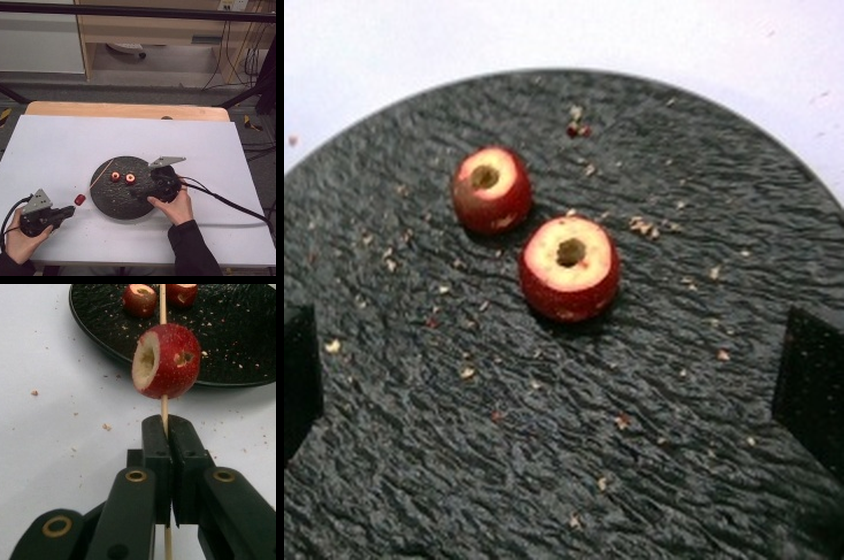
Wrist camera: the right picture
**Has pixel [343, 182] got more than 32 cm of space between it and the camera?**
no

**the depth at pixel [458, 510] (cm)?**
13.1 cm

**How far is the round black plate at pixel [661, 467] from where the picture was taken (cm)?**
13.3 cm

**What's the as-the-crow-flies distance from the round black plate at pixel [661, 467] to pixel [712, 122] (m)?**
0.118 m

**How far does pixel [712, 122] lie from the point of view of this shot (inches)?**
7.2 in

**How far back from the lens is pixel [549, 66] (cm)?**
24.4 cm

